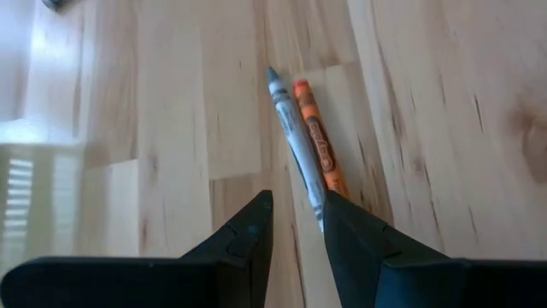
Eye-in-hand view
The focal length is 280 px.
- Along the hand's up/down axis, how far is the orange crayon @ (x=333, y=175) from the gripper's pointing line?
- 4mm up.
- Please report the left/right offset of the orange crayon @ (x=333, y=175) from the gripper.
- 17mm right.
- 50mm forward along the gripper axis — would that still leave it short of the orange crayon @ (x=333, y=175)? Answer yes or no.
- No.
